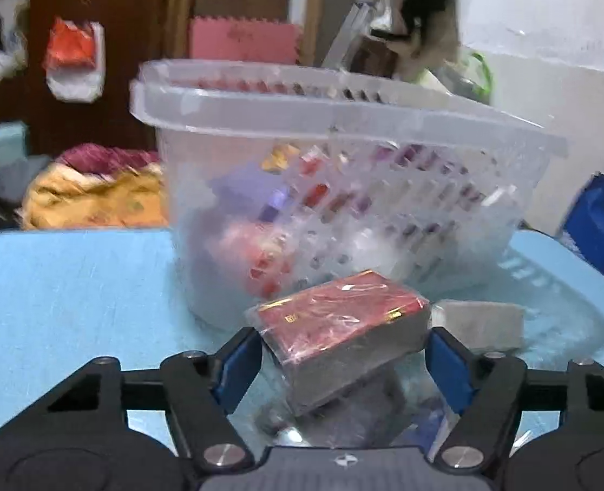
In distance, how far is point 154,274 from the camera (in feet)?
0.843

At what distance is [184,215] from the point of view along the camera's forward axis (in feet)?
0.618

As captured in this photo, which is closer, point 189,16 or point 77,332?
point 77,332

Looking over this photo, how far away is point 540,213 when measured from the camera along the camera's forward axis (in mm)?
867

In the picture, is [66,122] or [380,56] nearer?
[380,56]

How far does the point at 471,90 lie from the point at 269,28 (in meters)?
1.968

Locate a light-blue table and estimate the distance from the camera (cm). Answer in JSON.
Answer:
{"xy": [45, 303], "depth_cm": 21.2}

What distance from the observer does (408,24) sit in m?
1.198

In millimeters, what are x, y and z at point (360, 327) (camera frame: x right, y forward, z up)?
(20, 133, -28)

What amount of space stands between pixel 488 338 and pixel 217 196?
0.177m

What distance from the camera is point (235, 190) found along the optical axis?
17.2 cm

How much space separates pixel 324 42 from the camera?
8.373ft

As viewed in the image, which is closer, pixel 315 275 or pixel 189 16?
pixel 315 275

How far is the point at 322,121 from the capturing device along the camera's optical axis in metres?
0.159

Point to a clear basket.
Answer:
[342,119]

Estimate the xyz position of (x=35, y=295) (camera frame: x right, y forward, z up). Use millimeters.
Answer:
(-172, 217, -32)

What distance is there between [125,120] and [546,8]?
7.088 ft

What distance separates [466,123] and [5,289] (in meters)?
0.297

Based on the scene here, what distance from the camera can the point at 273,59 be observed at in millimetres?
2601
